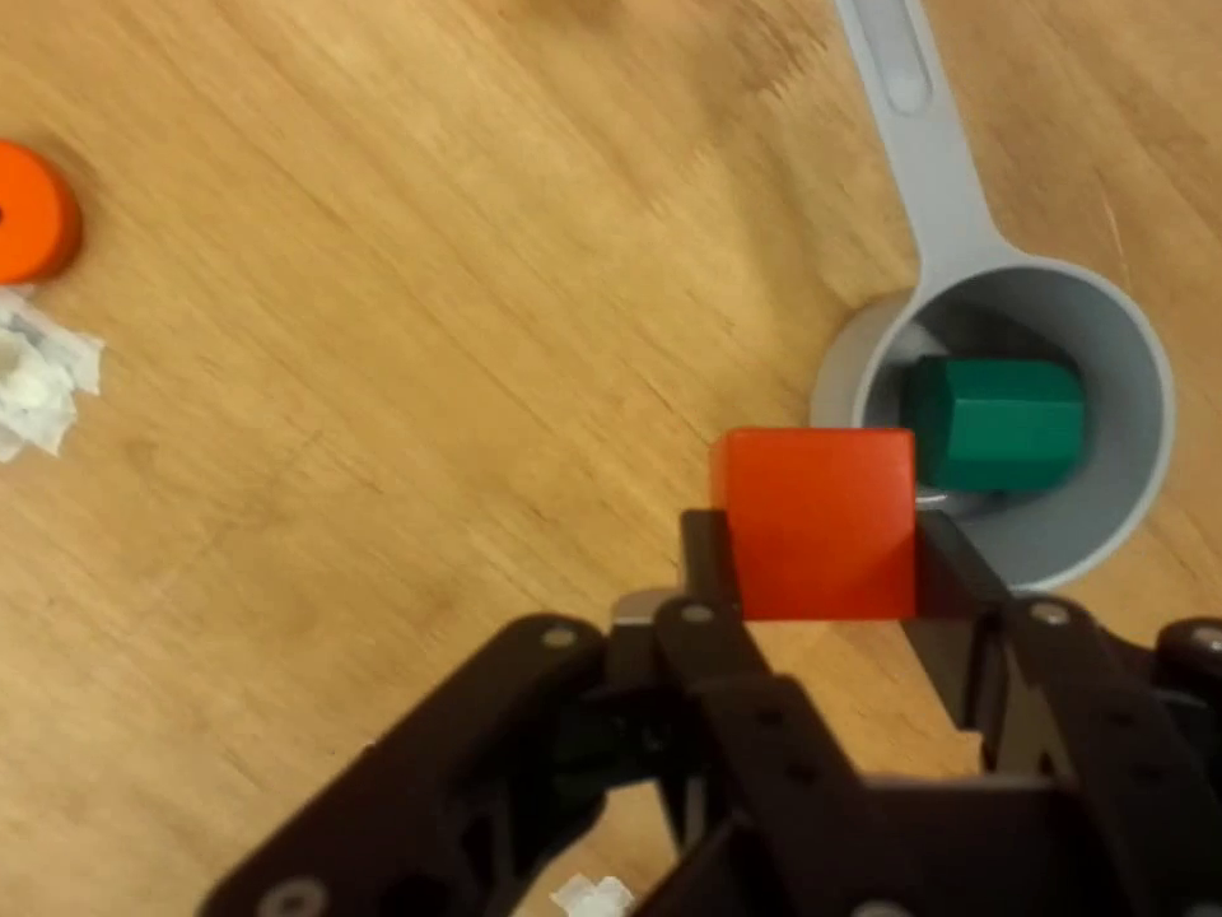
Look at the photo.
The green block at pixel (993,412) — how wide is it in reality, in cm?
4.8 cm.

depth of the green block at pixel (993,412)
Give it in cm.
24.7 cm.

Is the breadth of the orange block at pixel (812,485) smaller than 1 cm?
No.

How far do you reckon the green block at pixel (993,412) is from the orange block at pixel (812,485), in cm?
10.9 cm.

